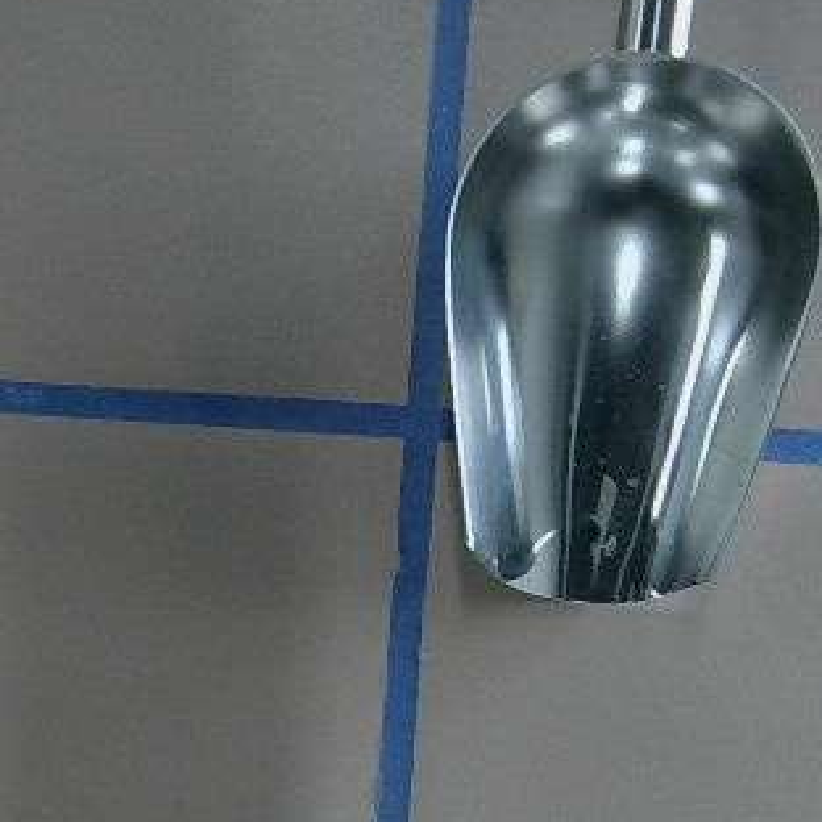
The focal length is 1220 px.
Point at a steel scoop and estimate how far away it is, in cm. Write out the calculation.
Location: (633, 378)
Endpoints: (449, 239), (820, 239)
Size in the image = 820 − 449 = 371 px
Physical size ≈ 9.5 cm
Distance = focal length × physical size / size in the image = 1220 × 9.5 / 371 = 31.2 cm
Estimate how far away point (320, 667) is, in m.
0.363
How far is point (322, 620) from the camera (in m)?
0.363
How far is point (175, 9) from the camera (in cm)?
37.4
